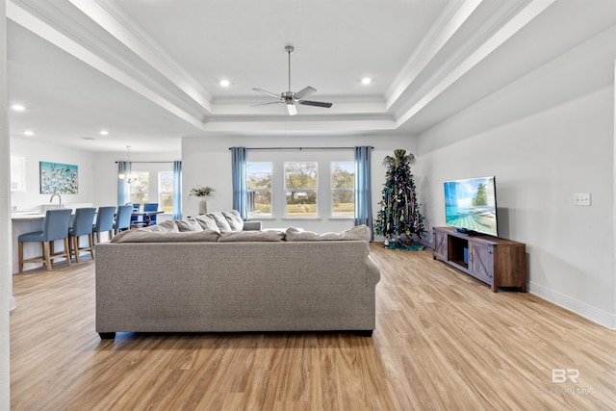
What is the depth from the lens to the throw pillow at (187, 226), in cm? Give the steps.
Edge pixels: (176, 226), (200, 226)
Real size across the view ~ 26.5 cm
Apparent size = 200 - 176 = 24 px
Focal length ~ 300 px
Depth = focal length * real size / apparent size = 300 * 26.5 / 24 = 331.2 cm
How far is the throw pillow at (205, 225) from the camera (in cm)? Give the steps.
Edge pixels: (193, 217), (220, 233)
Real size across the view ~ 41.6 cm
Apparent size = sqrt((220 - 193)**2 + (233 - 217)**2) = 31 px
Depth = focal length * real size / apparent size = 300 * 41.6 / 31 = 402.6 cm
